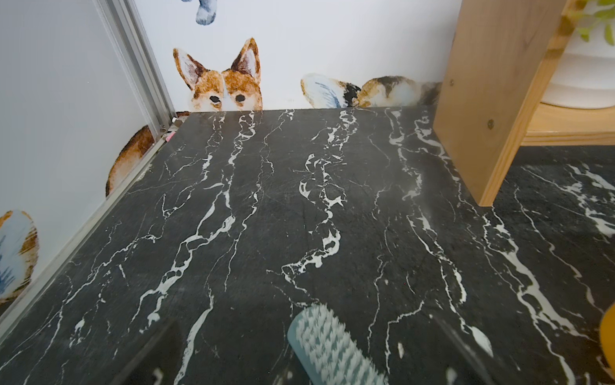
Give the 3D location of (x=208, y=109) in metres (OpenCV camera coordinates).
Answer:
(-0.185, -0.146, 0.484)

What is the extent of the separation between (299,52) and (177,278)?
351 millimetres

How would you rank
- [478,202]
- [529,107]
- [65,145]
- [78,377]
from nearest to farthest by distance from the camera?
1. [78,377]
2. [529,107]
3. [478,202]
4. [65,145]

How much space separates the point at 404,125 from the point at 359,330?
0.289 m

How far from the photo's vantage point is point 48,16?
11.40 inches

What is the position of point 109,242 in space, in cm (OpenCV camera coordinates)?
(-19.6, 4.6, 26.0)

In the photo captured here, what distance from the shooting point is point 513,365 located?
168 millimetres

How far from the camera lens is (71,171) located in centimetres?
32.4

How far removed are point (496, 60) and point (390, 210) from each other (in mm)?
155

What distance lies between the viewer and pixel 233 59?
428mm

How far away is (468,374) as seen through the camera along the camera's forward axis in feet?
0.222

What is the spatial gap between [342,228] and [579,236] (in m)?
0.205

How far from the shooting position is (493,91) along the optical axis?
23.6cm

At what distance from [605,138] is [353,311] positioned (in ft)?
0.783

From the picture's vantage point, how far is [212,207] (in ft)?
0.942

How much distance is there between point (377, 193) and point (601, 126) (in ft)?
0.609

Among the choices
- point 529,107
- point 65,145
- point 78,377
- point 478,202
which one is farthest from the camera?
point 65,145

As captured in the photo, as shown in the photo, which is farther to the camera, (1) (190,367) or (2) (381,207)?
(2) (381,207)

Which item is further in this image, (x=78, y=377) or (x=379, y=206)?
(x=379, y=206)

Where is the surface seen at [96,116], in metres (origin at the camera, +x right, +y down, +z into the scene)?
(-0.291, -0.098, 0.355)

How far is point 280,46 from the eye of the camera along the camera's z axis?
0.412m

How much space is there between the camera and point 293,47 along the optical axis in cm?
41.2

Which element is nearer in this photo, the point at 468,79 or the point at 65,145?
the point at 468,79
